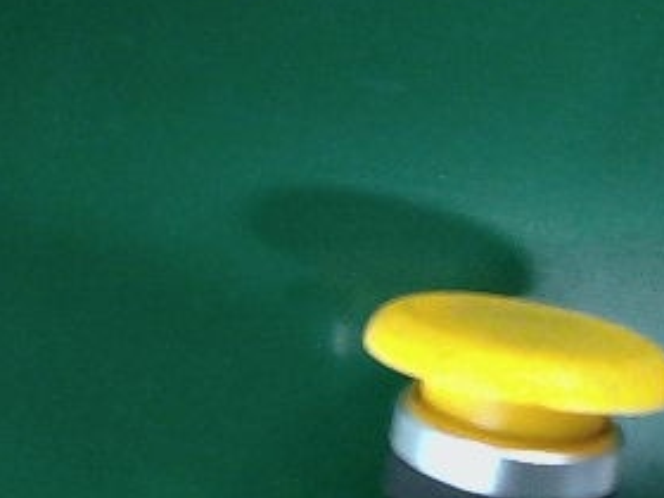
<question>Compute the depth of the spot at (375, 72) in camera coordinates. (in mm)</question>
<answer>About 154 millimetres</answer>
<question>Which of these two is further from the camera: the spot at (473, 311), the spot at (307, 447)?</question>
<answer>The spot at (307, 447)</answer>
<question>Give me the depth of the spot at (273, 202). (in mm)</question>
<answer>About 155 millimetres</answer>
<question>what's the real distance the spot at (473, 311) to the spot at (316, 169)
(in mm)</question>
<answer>About 32 millimetres</answer>
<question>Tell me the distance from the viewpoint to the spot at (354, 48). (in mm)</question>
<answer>About 153 millimetres</answer>
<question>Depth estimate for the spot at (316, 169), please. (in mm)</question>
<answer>About 155 millimetres</answer>
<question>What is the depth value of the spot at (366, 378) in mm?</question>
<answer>About 160 millimetres</answer>
